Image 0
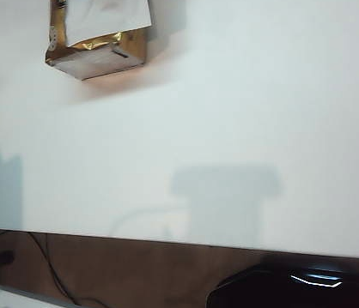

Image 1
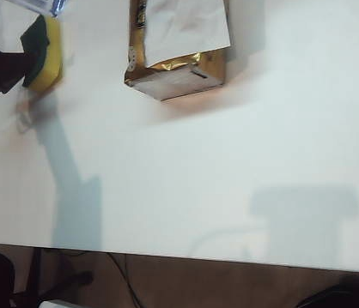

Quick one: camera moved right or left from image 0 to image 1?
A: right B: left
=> B
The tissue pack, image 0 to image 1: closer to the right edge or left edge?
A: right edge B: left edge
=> A
